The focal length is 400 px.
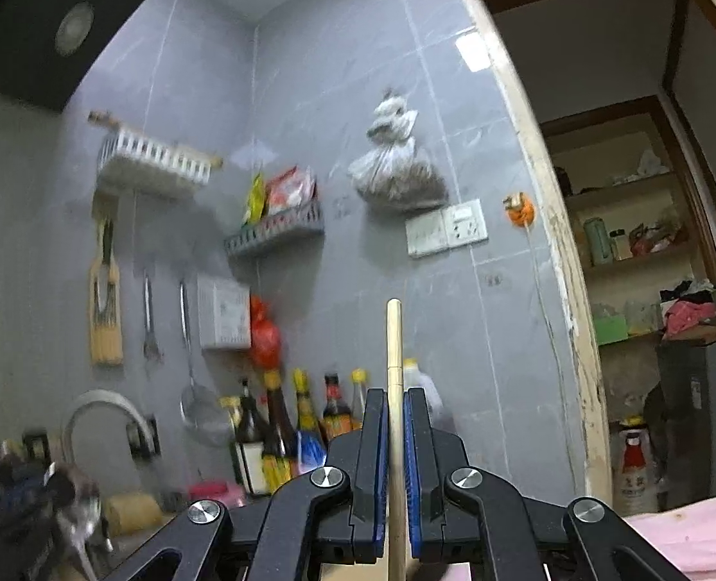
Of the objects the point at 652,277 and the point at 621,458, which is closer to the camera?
the point at 621,458

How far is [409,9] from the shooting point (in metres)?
0.908

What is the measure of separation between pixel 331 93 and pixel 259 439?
0.898 meters

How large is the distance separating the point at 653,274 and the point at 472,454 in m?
1.574

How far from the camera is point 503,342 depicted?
0.719 m

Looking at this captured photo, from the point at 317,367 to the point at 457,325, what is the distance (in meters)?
0.359

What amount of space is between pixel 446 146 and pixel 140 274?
721mm

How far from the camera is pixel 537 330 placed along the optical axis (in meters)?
0.689

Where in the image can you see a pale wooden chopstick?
(394,356)

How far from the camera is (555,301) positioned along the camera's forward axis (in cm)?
67.8

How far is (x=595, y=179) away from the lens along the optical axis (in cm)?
177.5

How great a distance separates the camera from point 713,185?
121.4 cm

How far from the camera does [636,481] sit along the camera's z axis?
46.91 inches

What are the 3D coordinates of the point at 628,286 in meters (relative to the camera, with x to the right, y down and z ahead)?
(1.353, -0.024, 1.652)

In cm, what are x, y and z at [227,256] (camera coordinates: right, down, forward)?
(-34.2, -8.8, 99.0)

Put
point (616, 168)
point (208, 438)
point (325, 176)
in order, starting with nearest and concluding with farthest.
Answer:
1. point (208, 438)
2. point (325, 176)
3. point (616, 168)

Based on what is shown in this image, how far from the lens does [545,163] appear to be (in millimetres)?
721

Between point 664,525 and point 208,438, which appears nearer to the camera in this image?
point 664,525
